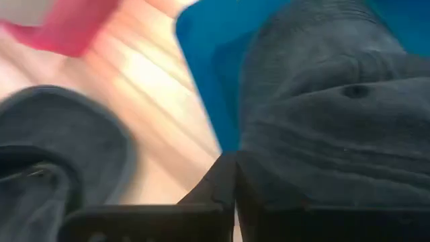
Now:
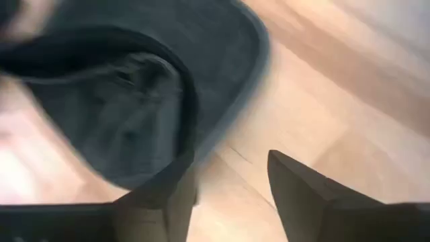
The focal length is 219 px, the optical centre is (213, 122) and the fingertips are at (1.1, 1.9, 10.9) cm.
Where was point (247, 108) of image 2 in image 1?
[124, 196]
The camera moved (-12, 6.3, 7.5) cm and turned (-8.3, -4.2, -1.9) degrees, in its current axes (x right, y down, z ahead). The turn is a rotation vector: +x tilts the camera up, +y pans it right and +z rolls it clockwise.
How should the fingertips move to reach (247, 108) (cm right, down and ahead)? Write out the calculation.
In image 1: (124, 196)
Lens distortion: small
Corrected for the turn = (124, 196) rotated by (8.3, 4.2, 1.9) degrees = (143, 158)
Disparity in x = 143 - 247 = -104 px
Pixels from centre = 143 - 213 = -70 px
Depth = (focal length * move right - pixels from centre * move ahead) / disparity = (219 * (-12) - (-70) * 7.5) / (-104) = (-2628 - (-525)) / (-104) = -2103 / (-104) = 20.2 cm
Right of the camera = (x - centre x) * depth / focal length = (247 - 213) * 20.2 / 219 = 3.1 cm
Down from the camera = (y - centre y) * depth / focal length = (108 - 122) * 20.2 / 219 = -1.3 cm
From the fingertips = (right, down, depth) - fingertips = (3.1, -1.3, 20.2) - (1.1, 1.9, 10.9) = (2.0, -3.2, 9.3) cm
If I closed now, would that point be between the fingertips? no
